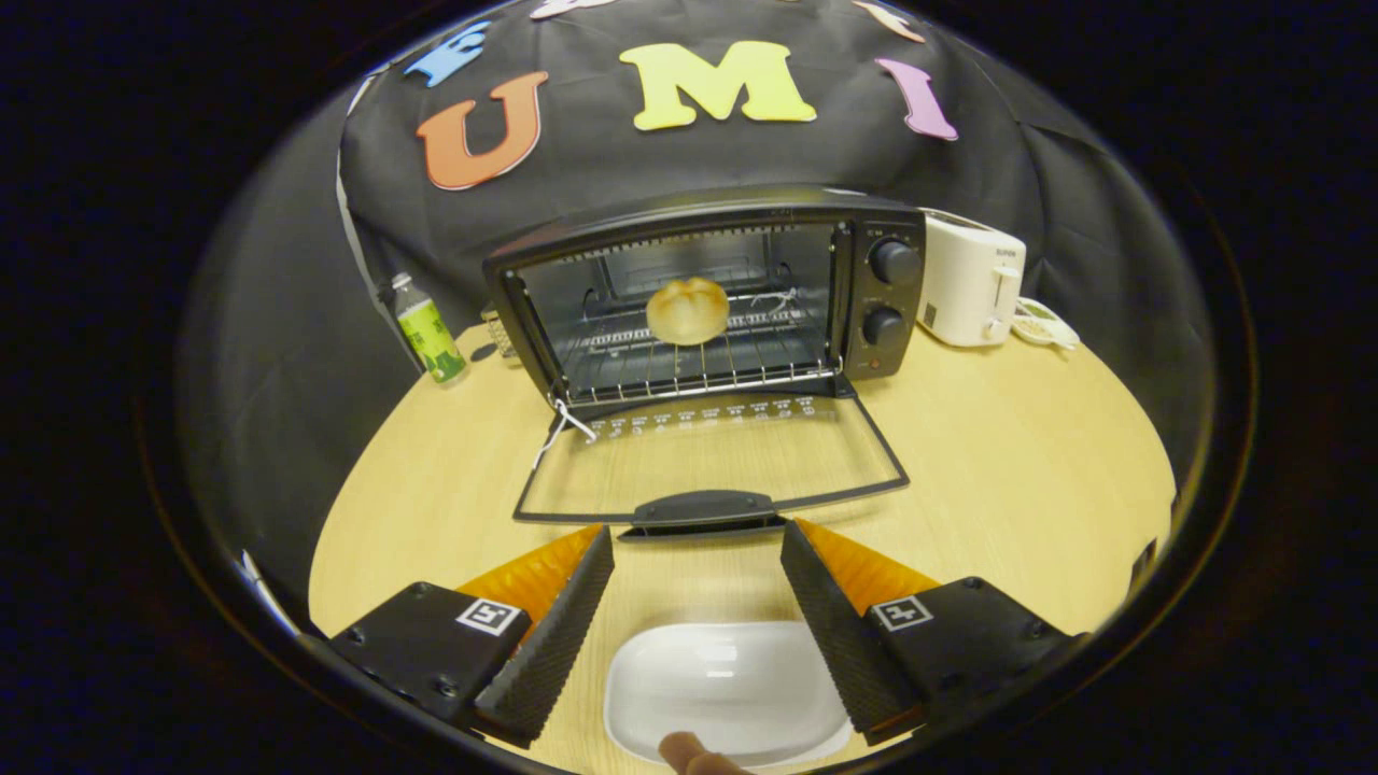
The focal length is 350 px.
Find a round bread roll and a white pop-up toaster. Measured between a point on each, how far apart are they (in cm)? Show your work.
Round bread roll: at (687, 310), depth ≈ 26.3 cm
White pop-up toaster: at (969, 280), depth ≈ 26.6 cm
Difference across the image ≈ 30.1 cm
Depth difference = 26.6 - 26.3 = 0.3 cm
Distance = sqrt(difference across the image^2 + depth difference^2) = sqrt(30.1^2 + 0.3^2) = 30.1 cm
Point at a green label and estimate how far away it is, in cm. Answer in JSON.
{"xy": [429, 328], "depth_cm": 36.9}
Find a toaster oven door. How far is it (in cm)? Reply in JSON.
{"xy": [711, 458], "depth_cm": 27.0}
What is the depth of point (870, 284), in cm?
22.3
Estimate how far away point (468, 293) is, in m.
0.590
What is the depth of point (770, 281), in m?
0.399
